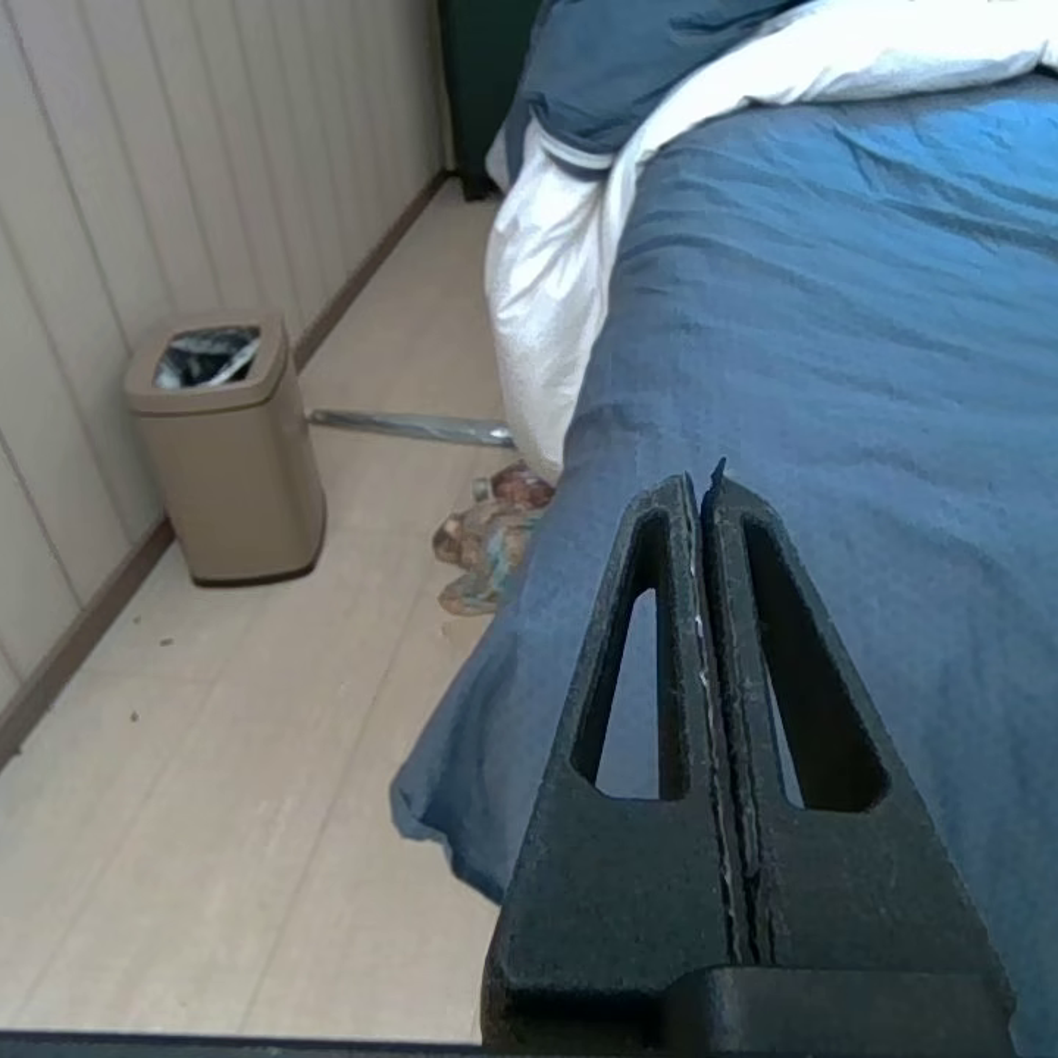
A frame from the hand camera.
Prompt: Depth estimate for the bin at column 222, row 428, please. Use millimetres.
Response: 951 millimetres

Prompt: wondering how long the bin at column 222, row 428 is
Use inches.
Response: 11.6 inches

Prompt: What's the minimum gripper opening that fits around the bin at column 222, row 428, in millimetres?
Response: 157 millimetres

